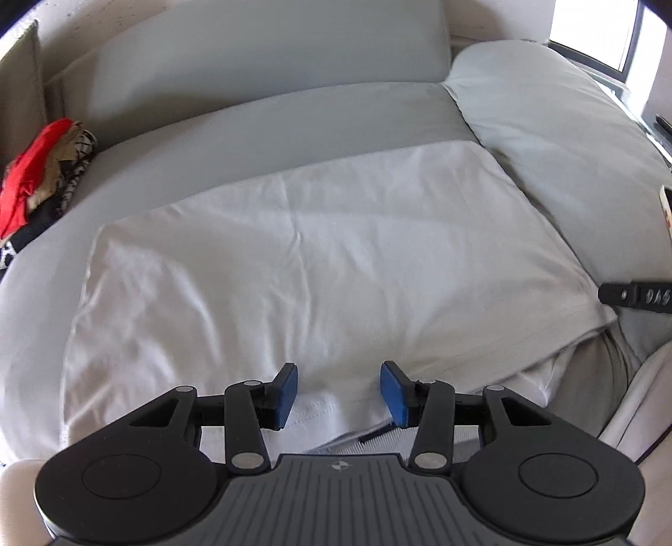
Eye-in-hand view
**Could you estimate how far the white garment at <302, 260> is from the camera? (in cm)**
About 21.9 cm

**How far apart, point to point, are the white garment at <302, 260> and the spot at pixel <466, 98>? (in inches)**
About 16.1 in

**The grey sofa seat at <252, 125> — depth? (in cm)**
About 37.7 cm

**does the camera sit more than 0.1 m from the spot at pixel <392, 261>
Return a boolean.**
True

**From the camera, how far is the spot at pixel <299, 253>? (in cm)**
About 22.4 cm

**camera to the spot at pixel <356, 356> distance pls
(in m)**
About 0.169 m

